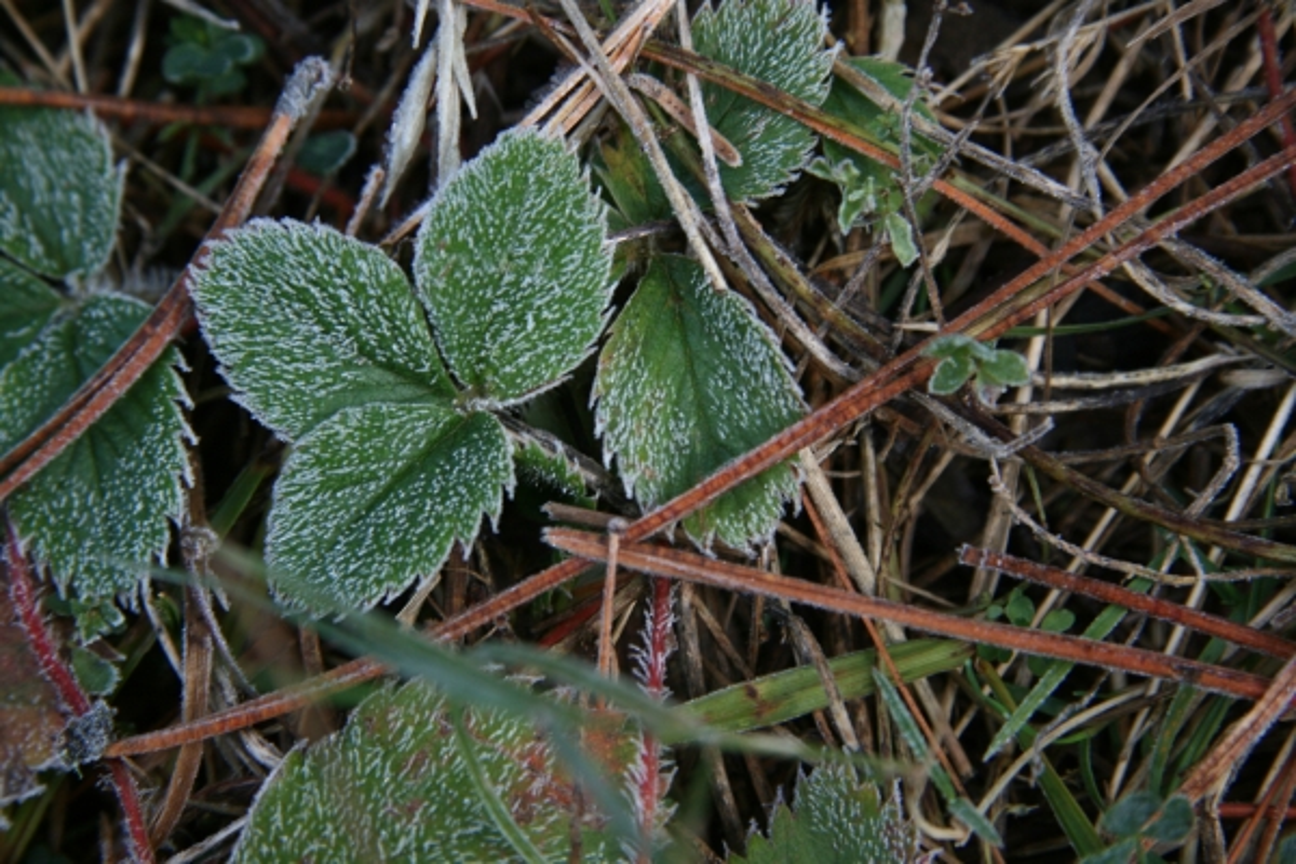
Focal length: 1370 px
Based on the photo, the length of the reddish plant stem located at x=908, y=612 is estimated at eight centimetres.
